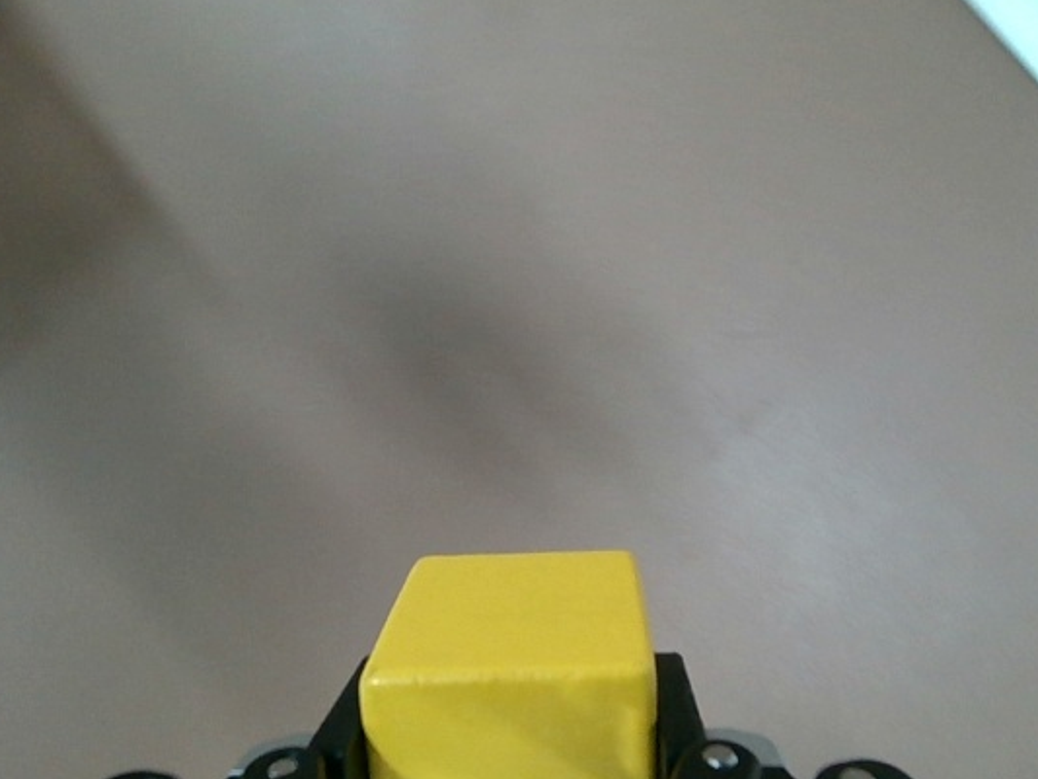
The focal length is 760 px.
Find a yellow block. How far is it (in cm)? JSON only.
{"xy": [509, 684], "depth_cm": 12.4}
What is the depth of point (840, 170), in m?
0.371
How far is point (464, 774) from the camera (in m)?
0.126
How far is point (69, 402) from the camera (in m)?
0.411
